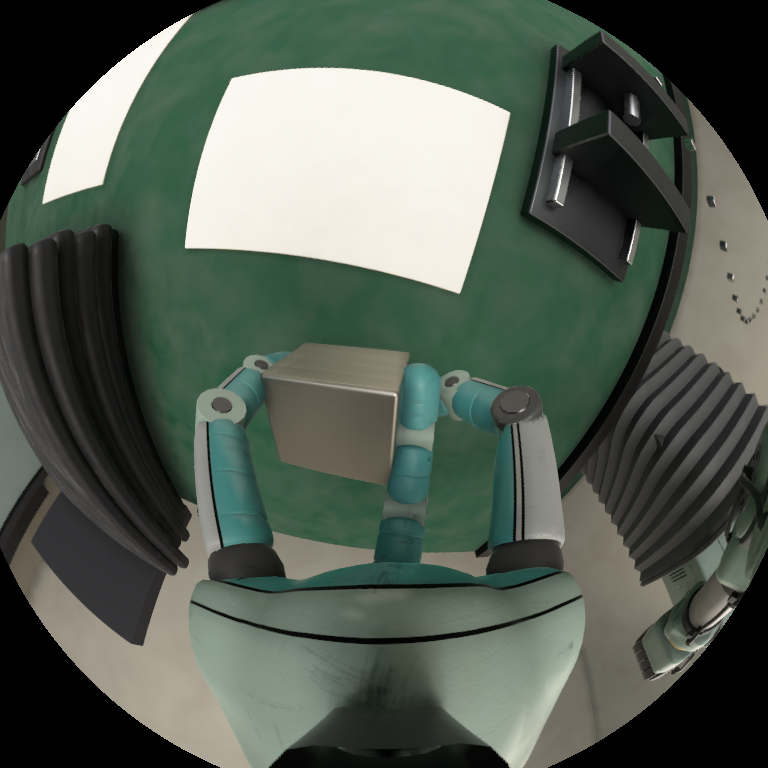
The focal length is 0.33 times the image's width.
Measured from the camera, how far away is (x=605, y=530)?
1.096 m

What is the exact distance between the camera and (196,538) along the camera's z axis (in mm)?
1056

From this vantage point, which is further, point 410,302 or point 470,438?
point 470,438

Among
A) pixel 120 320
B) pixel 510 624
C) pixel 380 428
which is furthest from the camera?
pixel 120 320

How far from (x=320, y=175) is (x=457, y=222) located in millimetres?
96

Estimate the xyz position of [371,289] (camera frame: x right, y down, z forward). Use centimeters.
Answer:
(-0.9, -6.5, 16.5)

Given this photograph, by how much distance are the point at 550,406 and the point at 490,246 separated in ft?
0.552

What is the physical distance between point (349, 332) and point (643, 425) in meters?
0.466

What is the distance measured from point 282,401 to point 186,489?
0.388 m

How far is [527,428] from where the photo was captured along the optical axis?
6.4cm

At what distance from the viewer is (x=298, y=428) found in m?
0.098

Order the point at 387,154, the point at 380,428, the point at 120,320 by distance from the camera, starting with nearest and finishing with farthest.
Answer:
the point at 380,428 → the point at 387,154 → the point at 120,320

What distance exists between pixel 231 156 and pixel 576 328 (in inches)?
12.36

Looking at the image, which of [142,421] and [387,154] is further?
[142,421]

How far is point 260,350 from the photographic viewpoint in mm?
186

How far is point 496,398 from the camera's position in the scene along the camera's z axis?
0.080 metres

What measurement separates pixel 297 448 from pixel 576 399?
0.882 ft

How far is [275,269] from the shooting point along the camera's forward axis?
6.10 inches

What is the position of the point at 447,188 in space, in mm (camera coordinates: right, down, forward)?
(42, -128, 126)

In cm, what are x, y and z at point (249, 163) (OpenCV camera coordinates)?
(-9.4, -15.4, 10.9)

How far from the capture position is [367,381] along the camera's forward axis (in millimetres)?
88

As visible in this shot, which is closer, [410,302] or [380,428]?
[380,428]

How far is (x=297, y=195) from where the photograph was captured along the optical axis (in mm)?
127
